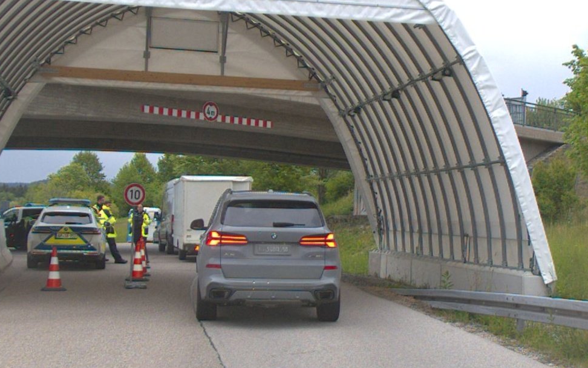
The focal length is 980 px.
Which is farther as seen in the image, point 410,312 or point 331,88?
point 331,88

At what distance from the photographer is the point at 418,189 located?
2200 cm

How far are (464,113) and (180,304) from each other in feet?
20.0

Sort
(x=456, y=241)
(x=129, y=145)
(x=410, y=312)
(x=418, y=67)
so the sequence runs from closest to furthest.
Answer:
(x=410, y=312) → (x=418, y=67) → (x=456, y=241) → (x=129, y=145)

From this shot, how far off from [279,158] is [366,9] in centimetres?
3783

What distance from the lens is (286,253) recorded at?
12.6 meters

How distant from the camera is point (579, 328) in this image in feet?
35.2

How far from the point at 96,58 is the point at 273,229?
13.3 metres

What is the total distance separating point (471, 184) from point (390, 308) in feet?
13.0

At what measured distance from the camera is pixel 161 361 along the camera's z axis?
9.80m

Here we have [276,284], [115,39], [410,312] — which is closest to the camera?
[276,284]

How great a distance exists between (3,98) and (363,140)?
8797mm

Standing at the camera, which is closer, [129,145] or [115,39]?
[115,39]

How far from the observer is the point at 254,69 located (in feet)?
82.9

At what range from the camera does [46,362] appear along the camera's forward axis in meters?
9.73

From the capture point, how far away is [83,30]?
2370 centimetres

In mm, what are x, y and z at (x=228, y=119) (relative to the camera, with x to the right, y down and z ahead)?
(-2597, -2443, 38940)

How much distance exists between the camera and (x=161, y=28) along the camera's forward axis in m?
24.8

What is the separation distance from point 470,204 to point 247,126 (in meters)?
21.6

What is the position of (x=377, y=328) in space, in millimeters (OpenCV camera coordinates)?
(1112, 1820, 12887)

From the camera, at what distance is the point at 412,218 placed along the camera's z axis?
74.9 feet

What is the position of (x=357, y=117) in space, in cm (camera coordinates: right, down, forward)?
(160, -159, 2463)

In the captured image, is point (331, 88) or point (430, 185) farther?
point (331, 88)
